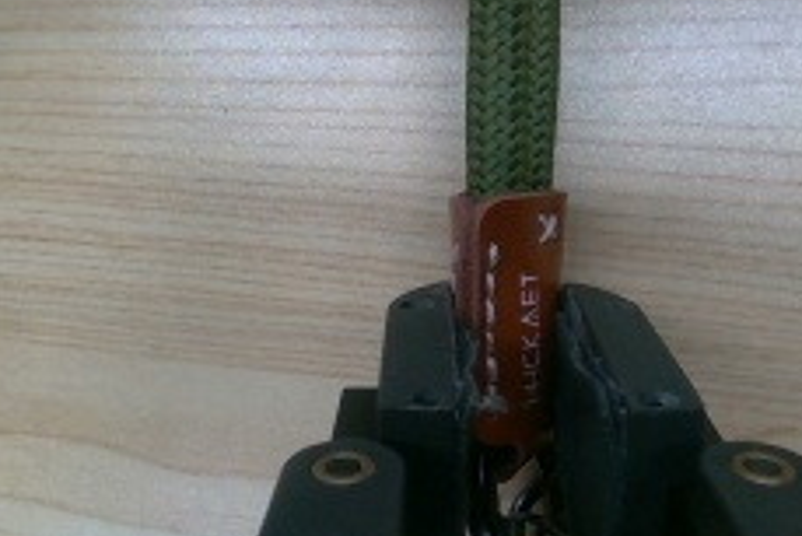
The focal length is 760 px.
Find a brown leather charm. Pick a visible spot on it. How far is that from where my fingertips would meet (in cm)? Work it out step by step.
Where the fingertips would meet: at (507, 352), depth ≈ 11.2 cm
Brown leather charm: at (506, 229), depth ≈ 8.4 cm
Ahead = object depth - fingertip depth = 8.4 - 11.2 = -2.8 cm
Right of the fingertips ≈ -0.2 cm
Down from the fingertips ≈ -1.5 cm
Straight-line distance = sqrt(ahead^2 + right^2 + down^2) = sqrt((-2.8)^2 + (-0.2)^2 + (-1.5)^2) = 3.2 cm
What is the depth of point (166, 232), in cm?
12.7
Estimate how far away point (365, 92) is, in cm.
11.8
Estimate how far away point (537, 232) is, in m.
0.09
